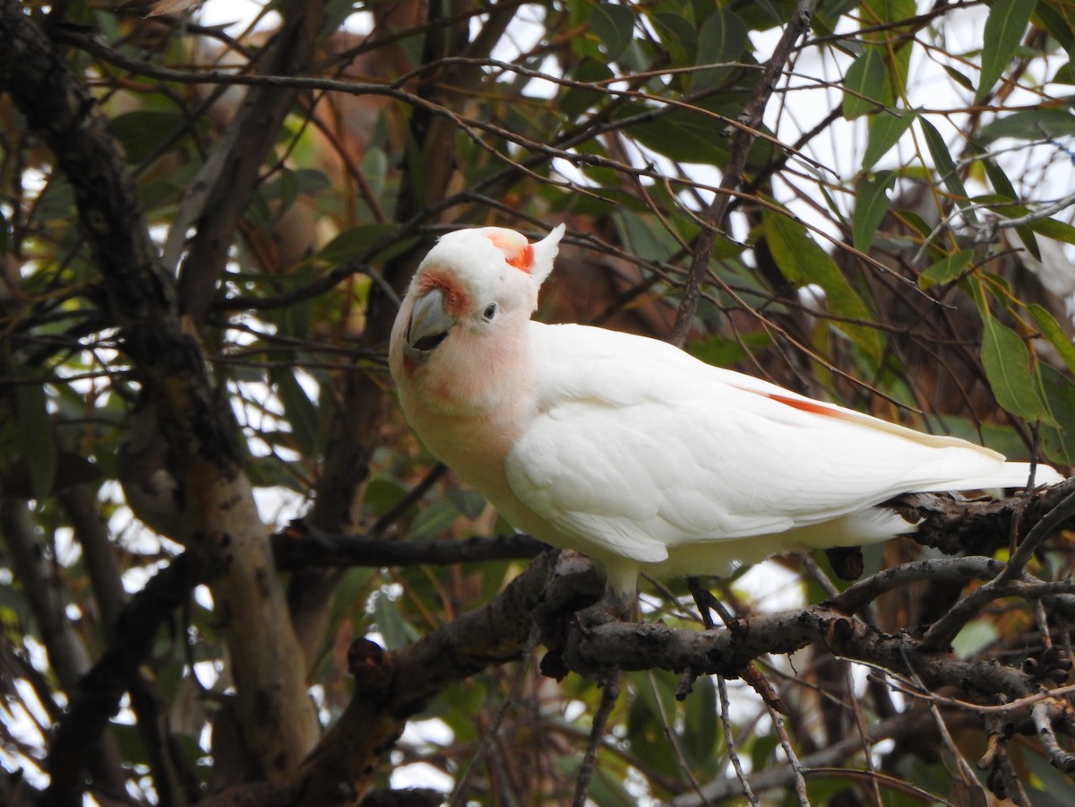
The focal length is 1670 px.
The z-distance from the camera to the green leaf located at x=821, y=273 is 83 cm.
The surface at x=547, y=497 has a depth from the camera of 74 cm.
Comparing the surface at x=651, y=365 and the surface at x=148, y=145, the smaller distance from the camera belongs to the surface at x=651, y=365.
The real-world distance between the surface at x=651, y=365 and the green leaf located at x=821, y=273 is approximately 11 cm.
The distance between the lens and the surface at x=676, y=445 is 76 cm.
